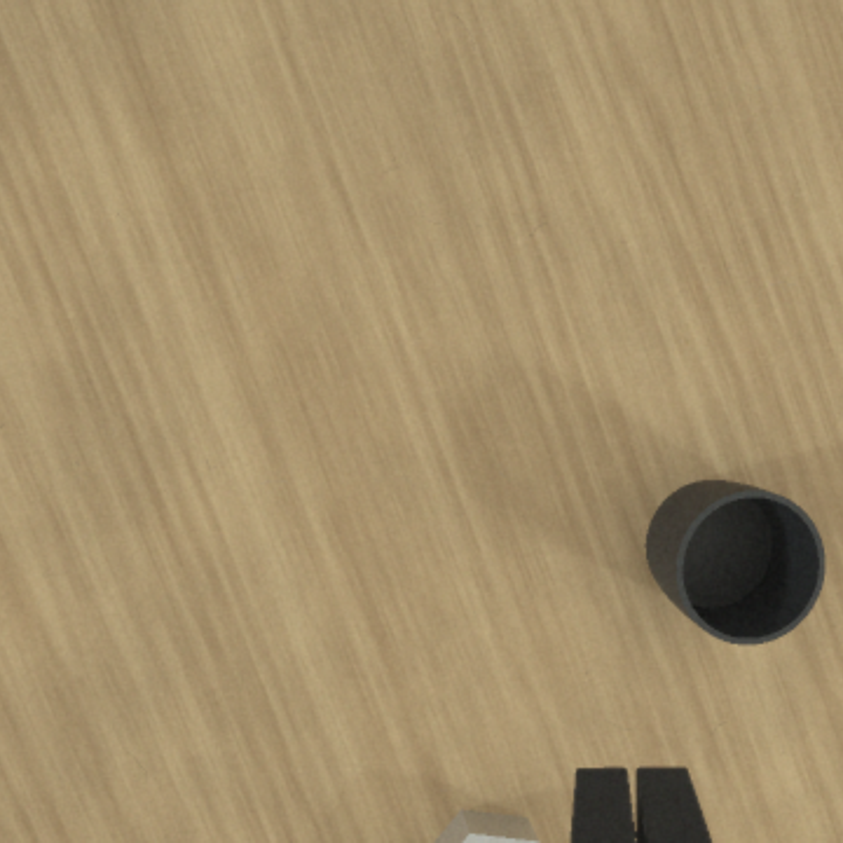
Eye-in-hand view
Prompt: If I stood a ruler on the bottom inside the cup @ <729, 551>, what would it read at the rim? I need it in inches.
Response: 1.4

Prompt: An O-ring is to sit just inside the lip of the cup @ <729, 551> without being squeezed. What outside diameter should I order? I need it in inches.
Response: 1.7

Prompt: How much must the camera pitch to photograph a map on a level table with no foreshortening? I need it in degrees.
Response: 8

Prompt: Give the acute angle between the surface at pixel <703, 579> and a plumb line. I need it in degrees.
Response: 90

